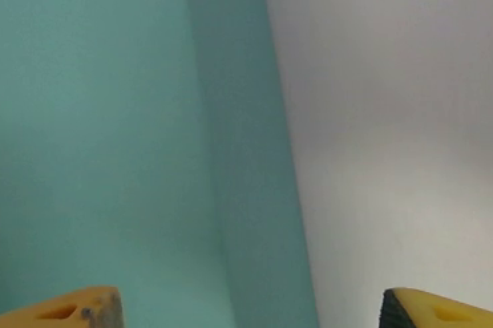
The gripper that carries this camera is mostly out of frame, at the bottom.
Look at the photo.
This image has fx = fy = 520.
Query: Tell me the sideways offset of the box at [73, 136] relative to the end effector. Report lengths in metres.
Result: 0.042 m to the left
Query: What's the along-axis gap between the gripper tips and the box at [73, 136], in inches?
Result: about 1.5 in
